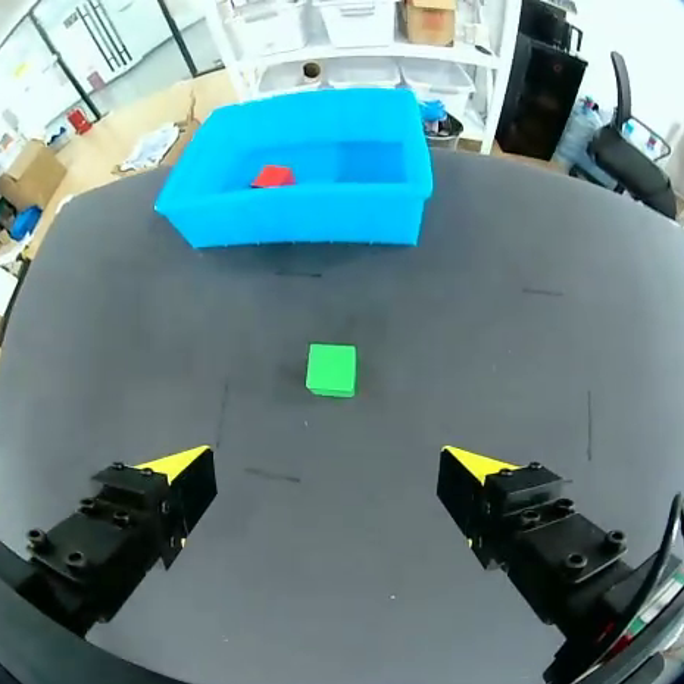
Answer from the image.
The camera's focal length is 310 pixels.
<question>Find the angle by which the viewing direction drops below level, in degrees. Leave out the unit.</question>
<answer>71</answer>
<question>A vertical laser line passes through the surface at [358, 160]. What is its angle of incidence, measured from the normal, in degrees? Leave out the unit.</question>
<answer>2</answer>
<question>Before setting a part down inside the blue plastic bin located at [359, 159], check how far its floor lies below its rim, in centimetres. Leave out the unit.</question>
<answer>6.8</answer>
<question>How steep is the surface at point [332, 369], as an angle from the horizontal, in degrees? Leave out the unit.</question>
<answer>1</answer>
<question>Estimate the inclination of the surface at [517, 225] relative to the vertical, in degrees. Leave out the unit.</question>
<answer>90</answer>
